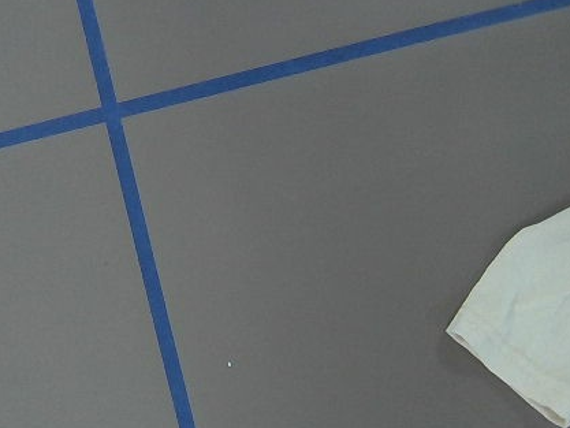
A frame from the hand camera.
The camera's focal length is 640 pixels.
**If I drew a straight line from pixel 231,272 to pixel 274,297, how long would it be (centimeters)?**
Best guess: 3.1 cm.

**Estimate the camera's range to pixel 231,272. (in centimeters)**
Its depth is about 39.7 cm.

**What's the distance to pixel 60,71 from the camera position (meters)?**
Looks like 0.401 m.

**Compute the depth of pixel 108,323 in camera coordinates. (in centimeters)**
Looks like 38.9 cm.

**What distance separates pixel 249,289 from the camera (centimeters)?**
39.7 cm or so.

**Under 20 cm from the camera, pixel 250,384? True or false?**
false

